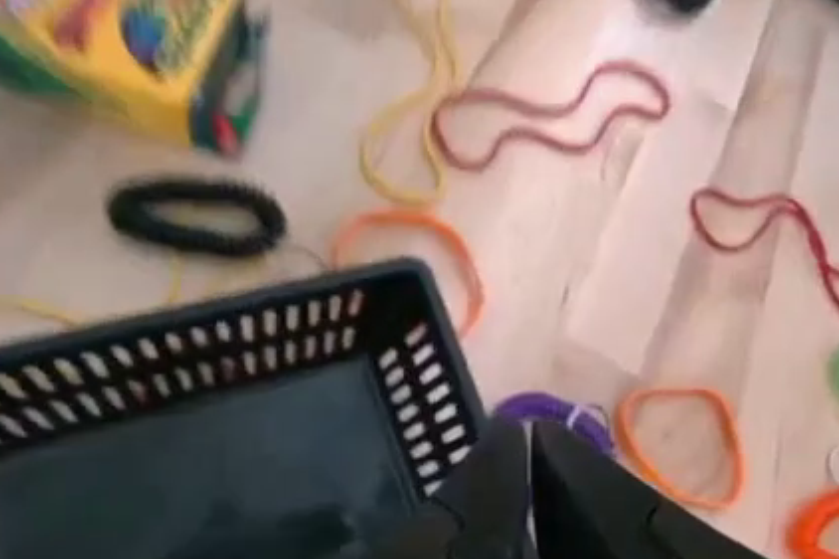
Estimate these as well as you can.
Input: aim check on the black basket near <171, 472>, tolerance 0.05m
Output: no
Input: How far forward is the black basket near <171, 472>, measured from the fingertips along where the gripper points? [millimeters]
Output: approximately 86mm
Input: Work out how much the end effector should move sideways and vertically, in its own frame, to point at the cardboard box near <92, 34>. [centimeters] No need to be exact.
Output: 14cm to the left; 8cm up
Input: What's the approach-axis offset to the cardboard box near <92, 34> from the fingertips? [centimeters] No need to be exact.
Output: approximately 15cm
